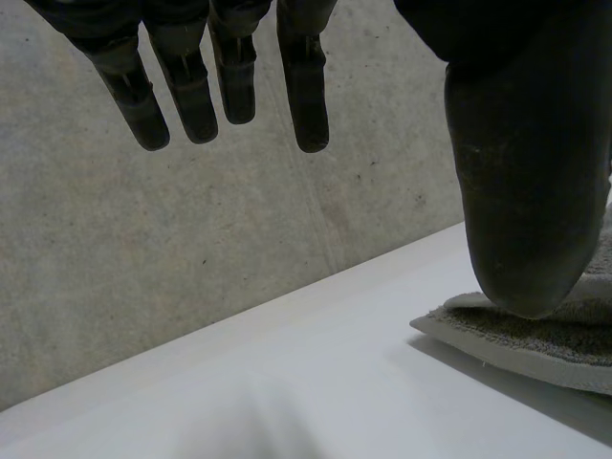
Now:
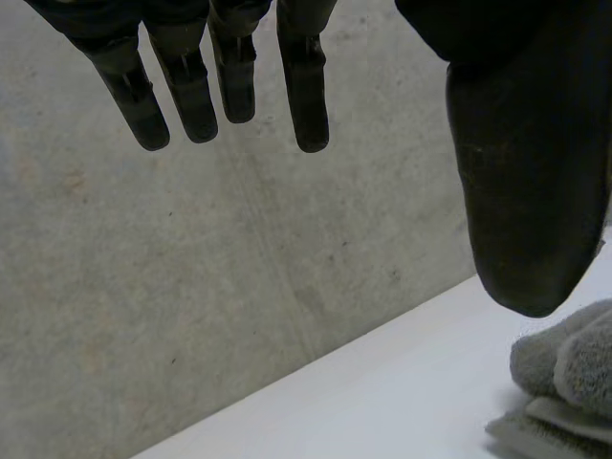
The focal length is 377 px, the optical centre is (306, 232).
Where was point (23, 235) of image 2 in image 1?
[63, 131]
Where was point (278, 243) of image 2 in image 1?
[308, 157]
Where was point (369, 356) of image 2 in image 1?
[391, 268]
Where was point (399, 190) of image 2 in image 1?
[432, 113]
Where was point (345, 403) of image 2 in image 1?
[368, 302]
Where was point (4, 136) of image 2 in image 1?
[39, 27]
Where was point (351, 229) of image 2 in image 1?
[381, 149]
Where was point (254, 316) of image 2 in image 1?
[281, 227]
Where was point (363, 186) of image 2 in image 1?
[397, 106]
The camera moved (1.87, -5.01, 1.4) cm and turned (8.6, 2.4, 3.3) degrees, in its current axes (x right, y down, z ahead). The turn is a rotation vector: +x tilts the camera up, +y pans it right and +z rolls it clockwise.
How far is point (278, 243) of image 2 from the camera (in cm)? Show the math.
Same point in image 1: (308, 157)
Lens distortion: small
With the camera's turn undone = (308, 157) rotated by (-8.6, -2.4, -3.3) degrees = (290, 215)
Disparity in y = 215 - 243 = -28 px
Pixels from centre = 215 - 232 = -17 px
Depth = (focal length · move down - pixels from centre · move ahead) / disparity = (377 · (-5.01) - (-17) · 1.4) / (-28) = (-1888.77 - (-23.8)) / (-28) = -1864.97 / (-28) = 66.6 cm
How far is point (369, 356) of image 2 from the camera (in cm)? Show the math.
Same point in image 1: (391, 268)
Lens distortion: small
With the camera's turn undone = (391, 268) rotated by (-8.6, -2.4, -3.3) degrees = (380, 321)
Disparity in y = 321 - 356 = -35 px
Pixels from centre = 321 - 232 = 89 px
Depth = (focal length · move down - pixels from centre · move ahead) / disparity = (377 · (-5.01) - 89 · 1.4) / (-35) = (-1888.77 - 124.6) / (-35) = -2013.37 / (-35) = 57.5 cm
